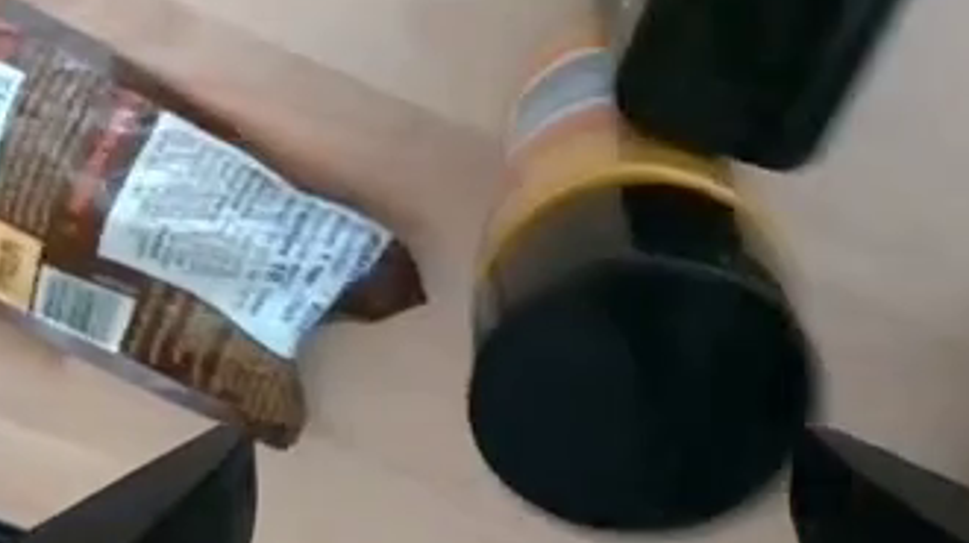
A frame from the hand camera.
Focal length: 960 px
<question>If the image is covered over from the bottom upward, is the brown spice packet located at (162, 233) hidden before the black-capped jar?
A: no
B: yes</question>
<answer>A</answer>
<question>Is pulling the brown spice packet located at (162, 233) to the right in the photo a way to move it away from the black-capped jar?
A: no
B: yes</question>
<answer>A</answer>
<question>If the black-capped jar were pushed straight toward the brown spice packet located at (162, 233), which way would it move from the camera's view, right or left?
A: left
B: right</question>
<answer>A</answer>
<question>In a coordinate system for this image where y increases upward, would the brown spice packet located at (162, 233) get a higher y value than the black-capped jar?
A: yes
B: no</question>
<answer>A</answer>
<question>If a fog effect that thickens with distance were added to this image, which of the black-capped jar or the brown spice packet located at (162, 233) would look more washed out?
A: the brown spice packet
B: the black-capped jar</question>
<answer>A</answer>
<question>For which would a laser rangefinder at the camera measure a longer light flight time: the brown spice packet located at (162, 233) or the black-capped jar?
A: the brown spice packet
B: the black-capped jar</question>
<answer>A</answer>
